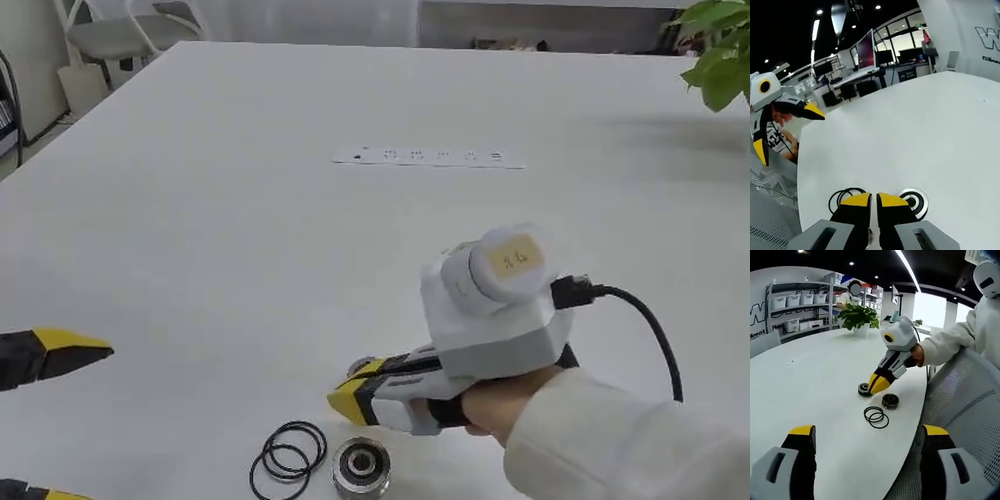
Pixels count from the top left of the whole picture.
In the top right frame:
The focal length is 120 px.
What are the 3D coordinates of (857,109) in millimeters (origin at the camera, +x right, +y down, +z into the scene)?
(-66, -58, 443)

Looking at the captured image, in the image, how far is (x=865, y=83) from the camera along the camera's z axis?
2115mm

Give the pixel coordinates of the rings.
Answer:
[841,198]

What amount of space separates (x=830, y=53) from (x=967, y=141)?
5.415m

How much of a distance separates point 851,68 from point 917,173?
5137mm

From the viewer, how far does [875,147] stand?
0.769 feet

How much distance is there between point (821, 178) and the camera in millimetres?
193

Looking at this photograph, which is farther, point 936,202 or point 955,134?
point 955,134

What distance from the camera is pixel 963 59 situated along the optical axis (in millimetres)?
1359

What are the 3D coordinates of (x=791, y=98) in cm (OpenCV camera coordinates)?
(-18.1, -6.1, 20.9)

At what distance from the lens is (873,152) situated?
0.730 ft

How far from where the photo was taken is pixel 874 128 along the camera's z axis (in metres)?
0.297

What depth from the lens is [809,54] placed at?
3478mm

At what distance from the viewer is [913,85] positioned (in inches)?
21.35

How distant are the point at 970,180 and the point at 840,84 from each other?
0.618 m

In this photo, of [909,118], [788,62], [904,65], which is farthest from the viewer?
[788,62]

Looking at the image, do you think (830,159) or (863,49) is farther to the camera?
(863,49)

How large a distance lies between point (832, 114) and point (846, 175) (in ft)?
1.129
